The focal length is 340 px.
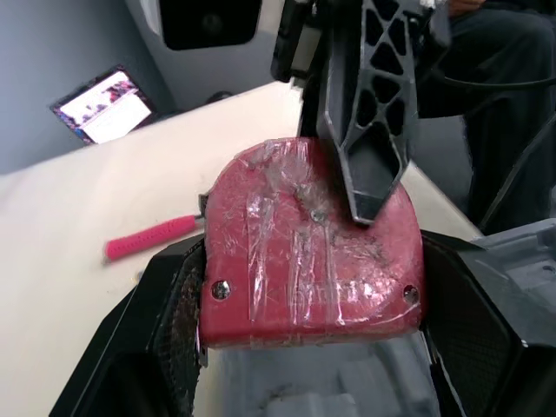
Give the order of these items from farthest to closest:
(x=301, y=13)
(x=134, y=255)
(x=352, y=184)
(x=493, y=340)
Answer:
(x=134, y=255), (x=301, y=13), (x=352, y=184), (x=493, y=340)

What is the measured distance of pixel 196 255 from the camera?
85 mm

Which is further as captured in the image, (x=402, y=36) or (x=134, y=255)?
(x=134, y=255)

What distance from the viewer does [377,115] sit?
8.3cm

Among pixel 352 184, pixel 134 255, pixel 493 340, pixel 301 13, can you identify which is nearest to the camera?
pixel 493 340

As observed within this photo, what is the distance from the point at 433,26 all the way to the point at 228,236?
0.294 feet

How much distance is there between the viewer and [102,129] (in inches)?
35.16

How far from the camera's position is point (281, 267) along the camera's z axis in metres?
0.08

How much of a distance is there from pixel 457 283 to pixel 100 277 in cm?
33.6

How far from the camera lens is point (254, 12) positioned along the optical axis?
0.13 meters

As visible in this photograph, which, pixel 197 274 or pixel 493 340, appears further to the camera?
pixel 197 274

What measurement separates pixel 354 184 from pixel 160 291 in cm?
5.0

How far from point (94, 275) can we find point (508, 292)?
355mm

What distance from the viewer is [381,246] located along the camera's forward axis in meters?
0.09

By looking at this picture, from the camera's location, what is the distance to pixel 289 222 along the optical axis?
3.48 inches

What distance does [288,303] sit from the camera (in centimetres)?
8.0

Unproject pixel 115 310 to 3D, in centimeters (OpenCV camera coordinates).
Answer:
(-3.2, 1.9, 6.6)

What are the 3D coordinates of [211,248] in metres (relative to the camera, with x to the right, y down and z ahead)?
(-0.018, 0.010, 0.087)

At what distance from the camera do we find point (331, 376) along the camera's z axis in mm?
193

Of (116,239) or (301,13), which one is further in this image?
(116,239)

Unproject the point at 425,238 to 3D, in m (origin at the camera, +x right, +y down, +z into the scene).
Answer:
(0.037, 0.007, 0.087)

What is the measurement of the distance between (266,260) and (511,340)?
5.1 centimetres

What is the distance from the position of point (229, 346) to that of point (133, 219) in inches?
13.70
